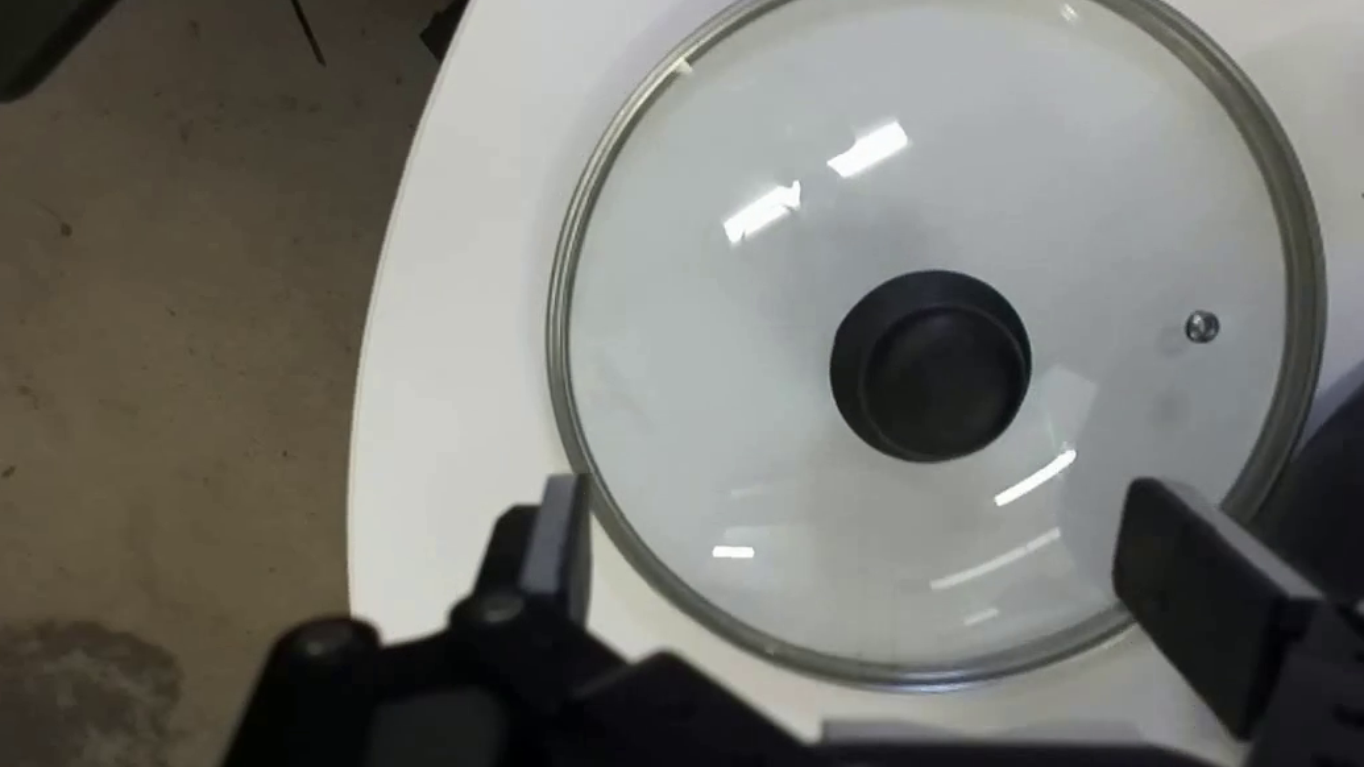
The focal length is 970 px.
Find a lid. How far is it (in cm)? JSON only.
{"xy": [940, 285], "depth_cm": 27.6}
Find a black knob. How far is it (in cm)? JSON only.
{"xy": [928, 344], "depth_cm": 26.9}
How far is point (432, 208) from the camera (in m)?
0.343
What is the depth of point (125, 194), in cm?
114.6
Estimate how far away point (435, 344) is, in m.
0.356
